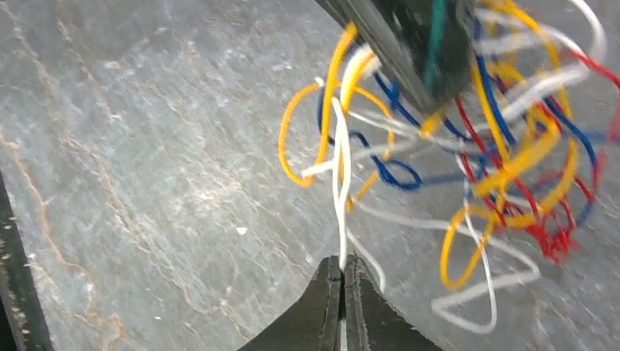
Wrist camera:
[request] For this image, determine the depth of the spot at <378, 311>.
Options: 9.7 cm | 19.4 cm | 77.6 cm | 38.8 cm
[reply] 9.7 cm
[request] does the camera sit more than 9.8 cm from the spot at <527, 322>
Options: Yes | No
[reply] Yes
[request] Going by depth from the camera, is the spot at <140, 169> the nearer one relative to the spot at <585, 249>?
Options: No | Yes
[reply] No
[request] Which is at a greater distance from the camera, the spot at <362, 213> or the spot at <8, 68>?
Options: the spot at <8, 68> | the spot at <362, 213>
[reply] the spot at <8, 68>
[request] For this image, determine the depth of the spot at <284, 159>.
Options: 27.4 cm | 59.6 cm
[reply] 27.4 cm
